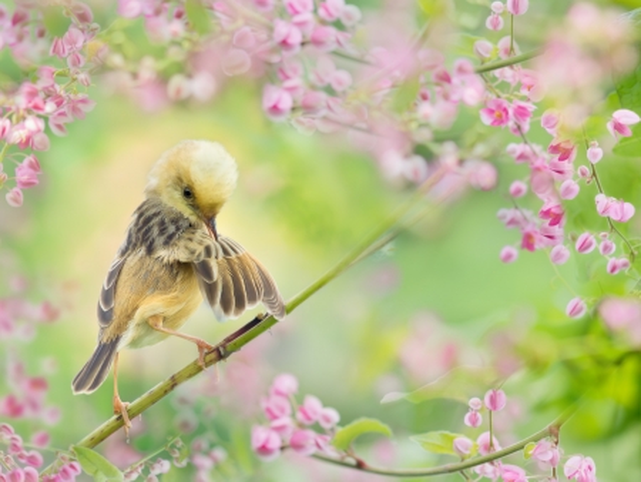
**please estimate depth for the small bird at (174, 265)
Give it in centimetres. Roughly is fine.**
50 cm

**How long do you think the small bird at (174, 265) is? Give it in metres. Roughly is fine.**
0.10 m

